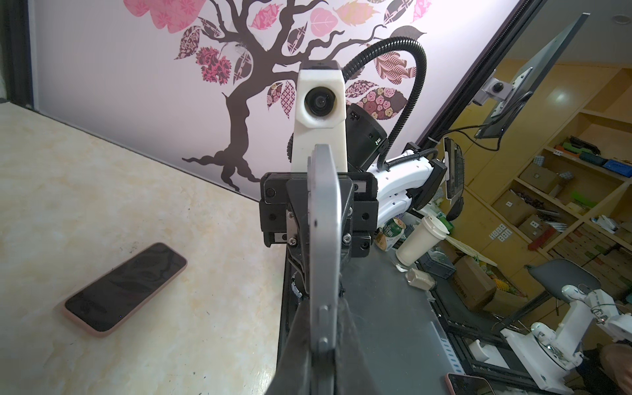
> So is the pink-rimmed phone at [126, 287] further from the camera than 14 centimeters, would you say?
Yes.
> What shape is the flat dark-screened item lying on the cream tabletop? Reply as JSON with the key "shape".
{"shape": "rounded rectangle"}
> Can you estimate how far the spot at pixel [239, 327] is from the pink-rimmed phone at [126, 287]? Tell me briefly.
Roughly 18.4 centimeters.
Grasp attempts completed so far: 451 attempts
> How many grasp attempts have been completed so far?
So far, 451 grasp attempts have been completed.
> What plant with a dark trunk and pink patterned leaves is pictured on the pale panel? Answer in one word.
Tree
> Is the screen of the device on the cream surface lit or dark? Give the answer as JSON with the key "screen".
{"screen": "dark"}
> Which is at a greater distance from the camera, the spot at pixel [302, 211] or the spot at pixel [172, 108]? Answer in a sentence.
The more distant is the spot at pixel [172, 108].
